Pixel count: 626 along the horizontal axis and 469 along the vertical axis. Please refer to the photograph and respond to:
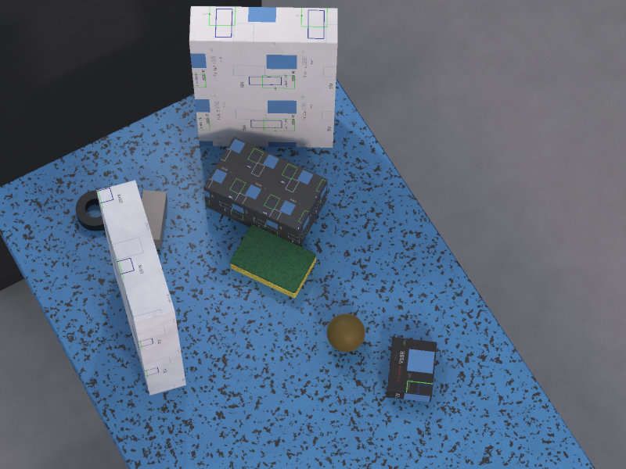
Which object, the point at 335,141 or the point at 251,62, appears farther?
the point at 335,141

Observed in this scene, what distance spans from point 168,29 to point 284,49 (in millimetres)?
518

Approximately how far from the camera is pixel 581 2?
3.71 metres

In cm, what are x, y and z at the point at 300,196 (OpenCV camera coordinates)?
(-1.9, -5.7, 261.2)

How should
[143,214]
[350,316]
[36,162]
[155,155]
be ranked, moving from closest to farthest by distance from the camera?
[143,214]
[350,316]
[155,155]
[36,162]

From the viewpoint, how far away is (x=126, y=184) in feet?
7.81

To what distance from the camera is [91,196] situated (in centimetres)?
266.5

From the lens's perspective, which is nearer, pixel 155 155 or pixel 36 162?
pixel 155 155

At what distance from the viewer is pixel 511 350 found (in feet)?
8.48

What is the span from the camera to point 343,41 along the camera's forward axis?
12.024ft

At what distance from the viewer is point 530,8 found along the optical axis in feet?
12.16

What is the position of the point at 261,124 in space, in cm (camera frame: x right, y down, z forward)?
(-7.8, -16.7, 266.2)

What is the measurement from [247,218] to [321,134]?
0.18 metres

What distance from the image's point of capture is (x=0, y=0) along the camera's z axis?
2.62 m

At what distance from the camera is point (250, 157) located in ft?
8.66

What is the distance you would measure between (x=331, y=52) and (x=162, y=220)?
1.254 feet

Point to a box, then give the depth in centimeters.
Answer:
[142,287], 231.5 centimeters

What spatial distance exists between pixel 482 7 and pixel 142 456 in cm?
156.2
